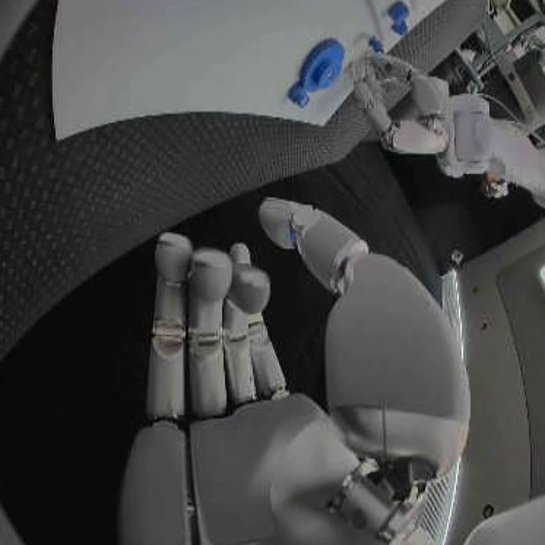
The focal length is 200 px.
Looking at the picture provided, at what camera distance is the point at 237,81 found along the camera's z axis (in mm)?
137

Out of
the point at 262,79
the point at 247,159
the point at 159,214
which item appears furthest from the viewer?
the point at 247,159

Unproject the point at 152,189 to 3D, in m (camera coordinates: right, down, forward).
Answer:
(-0.126, -0.070, 0.179)

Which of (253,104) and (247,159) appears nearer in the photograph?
(253,104)

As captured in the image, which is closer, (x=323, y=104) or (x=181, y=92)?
(x=181, y=92)

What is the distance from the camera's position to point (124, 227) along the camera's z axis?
7.12 inches

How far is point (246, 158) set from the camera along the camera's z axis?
0.262 meters

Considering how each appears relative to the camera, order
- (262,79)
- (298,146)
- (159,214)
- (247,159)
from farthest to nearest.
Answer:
(298,146) → (247,159) → (159,214) → (262,79)

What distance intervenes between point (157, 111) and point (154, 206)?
0.103 metres

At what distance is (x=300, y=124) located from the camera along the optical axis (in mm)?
277

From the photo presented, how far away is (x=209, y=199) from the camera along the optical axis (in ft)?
0.896

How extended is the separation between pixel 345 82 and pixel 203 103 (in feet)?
0.743

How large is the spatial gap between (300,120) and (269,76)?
116mm

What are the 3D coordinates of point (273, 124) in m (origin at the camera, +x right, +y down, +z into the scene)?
(-0.001, -0.159, 0.237)

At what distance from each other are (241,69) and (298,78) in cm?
8.1

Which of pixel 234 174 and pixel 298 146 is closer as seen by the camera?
pixel 234 174

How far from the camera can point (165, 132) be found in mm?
142

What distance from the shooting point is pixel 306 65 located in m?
0.161

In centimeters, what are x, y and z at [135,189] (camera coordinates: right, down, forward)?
(-13.4, -6.5, 16.0)

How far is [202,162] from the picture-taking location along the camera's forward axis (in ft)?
0.680

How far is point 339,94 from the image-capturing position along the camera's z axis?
0.845 feet

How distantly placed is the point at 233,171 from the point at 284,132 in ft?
0.298

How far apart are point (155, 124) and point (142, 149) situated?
0.070 feet
